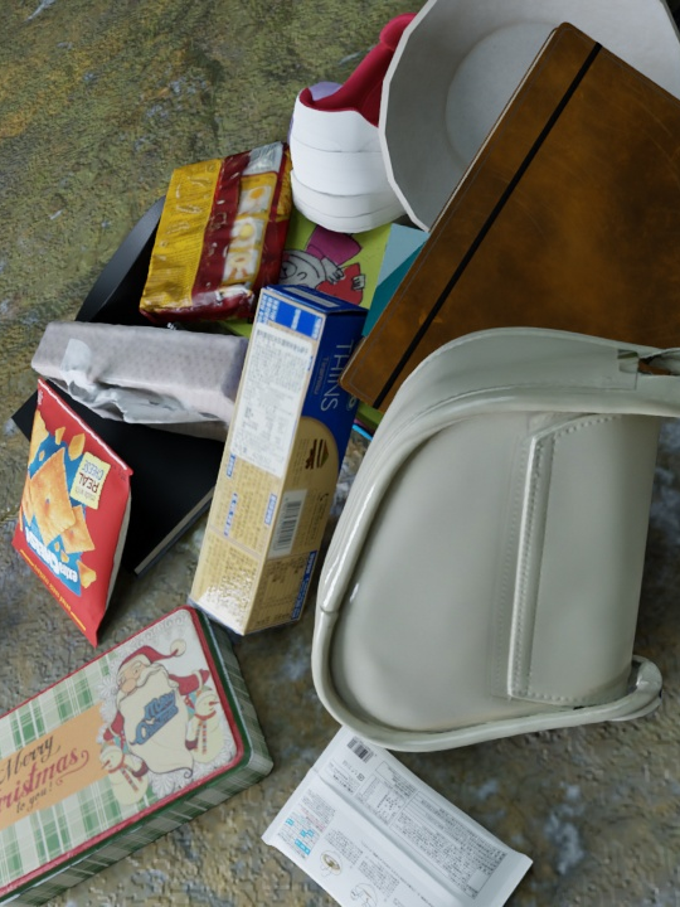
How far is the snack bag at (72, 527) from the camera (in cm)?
80.9
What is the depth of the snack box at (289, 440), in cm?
69.8
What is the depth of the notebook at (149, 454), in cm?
86.7
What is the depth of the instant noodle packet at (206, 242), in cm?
78.0
